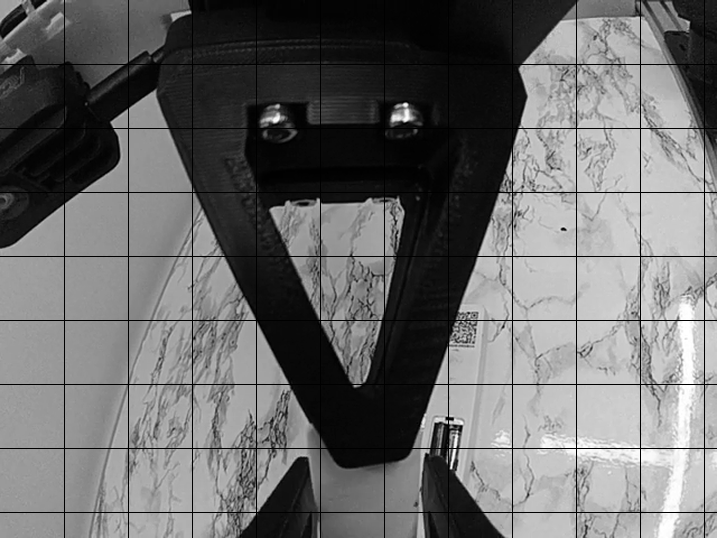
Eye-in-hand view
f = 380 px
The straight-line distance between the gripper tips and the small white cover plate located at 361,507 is 1.7 cm.
